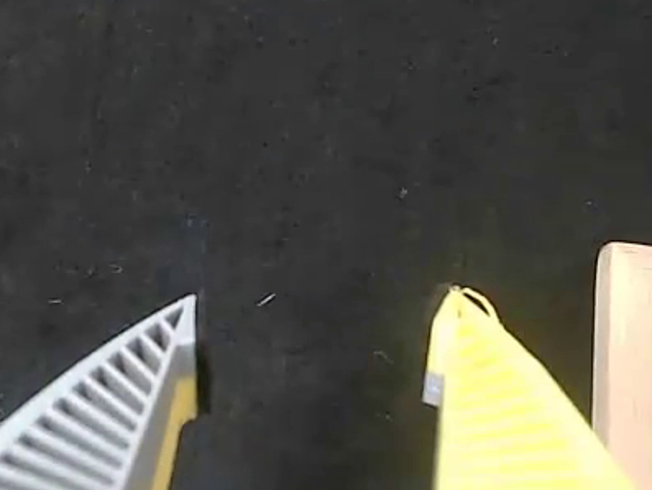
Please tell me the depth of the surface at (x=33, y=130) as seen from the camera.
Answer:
approximately 16.7 cm
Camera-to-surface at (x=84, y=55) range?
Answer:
approximately 17.2 cm
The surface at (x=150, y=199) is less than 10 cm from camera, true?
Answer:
nope
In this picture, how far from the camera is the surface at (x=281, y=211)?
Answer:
approximately 16.4 cm
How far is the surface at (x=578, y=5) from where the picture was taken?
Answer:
approximately 18.4 cm
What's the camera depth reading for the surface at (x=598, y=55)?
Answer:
approximately 18.1 cm
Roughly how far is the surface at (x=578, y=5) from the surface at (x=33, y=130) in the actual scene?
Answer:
approximately 13.2 cm
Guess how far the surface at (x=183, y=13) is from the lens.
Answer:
approximately 17.6 cm
